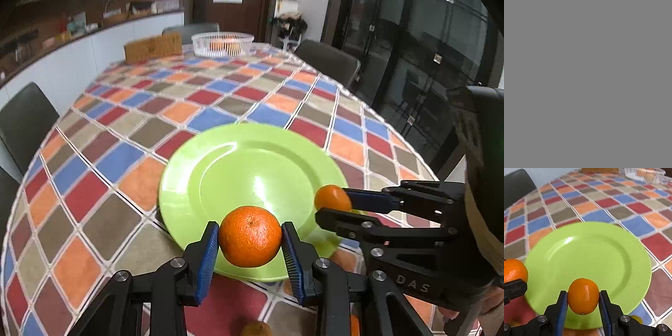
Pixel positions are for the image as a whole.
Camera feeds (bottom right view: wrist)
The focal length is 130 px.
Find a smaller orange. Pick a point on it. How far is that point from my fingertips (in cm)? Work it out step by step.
Where the fingertips would meet: at (584, 294), depth ~ 12.9 cm
Smaller orange: at (583, 296), depth ~ 10.6 cm
Forward = object depth - fingertip depth = 10.6 - 12.9 = -2.3 cm
Right of the fingertips ~ -0.1 cm
Down from the fingertips ~ -0.5 cm
Total distance = sqrt(forward**2 + right**2 + down**2) = sqrt((-2.3)**2 + (-0.1)**2 + (-0.5)**2) = 2.4 cm
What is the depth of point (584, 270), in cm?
21.6
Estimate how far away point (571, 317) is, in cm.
15.4
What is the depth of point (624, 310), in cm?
14.9
